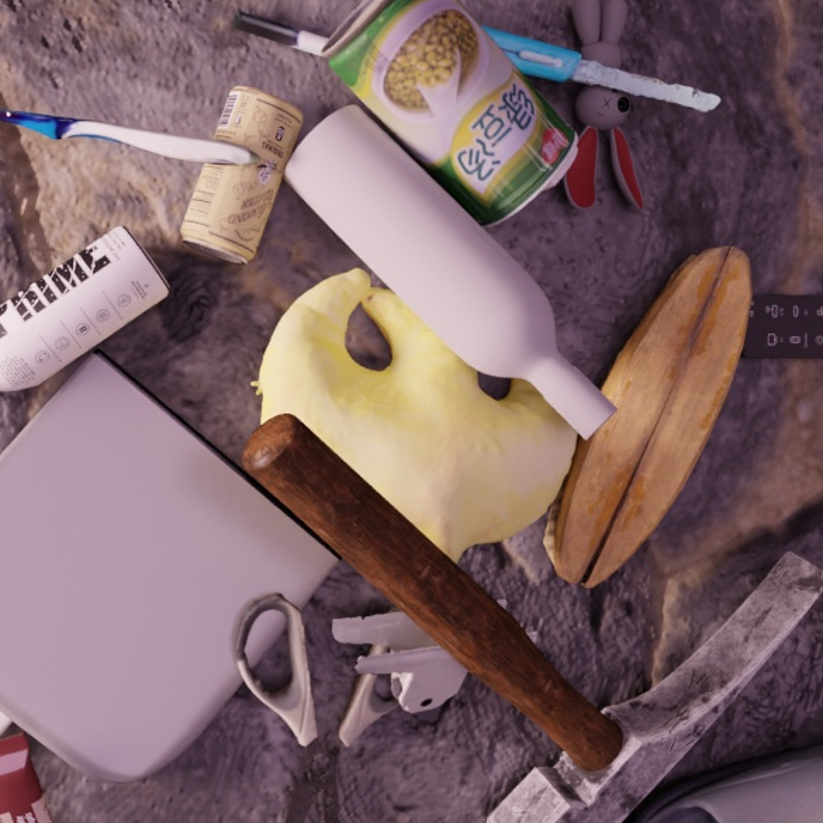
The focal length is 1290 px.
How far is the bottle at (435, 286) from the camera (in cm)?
62.7
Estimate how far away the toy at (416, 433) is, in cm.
64.6
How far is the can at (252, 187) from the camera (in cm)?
63.8
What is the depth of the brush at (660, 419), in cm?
68.0
